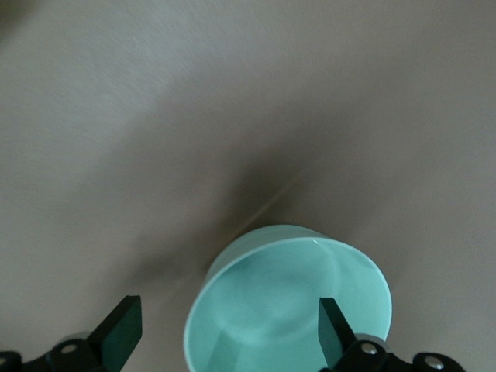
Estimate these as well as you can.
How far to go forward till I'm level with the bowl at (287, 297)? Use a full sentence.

The fingertips would come level with the bowl at (287, 297) after a forward move of 1.9 in.

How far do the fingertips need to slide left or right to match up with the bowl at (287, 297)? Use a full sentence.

The horizontal offset in the image from the tool tip to the bowl at (287, 297) is 1.4 in to the right.

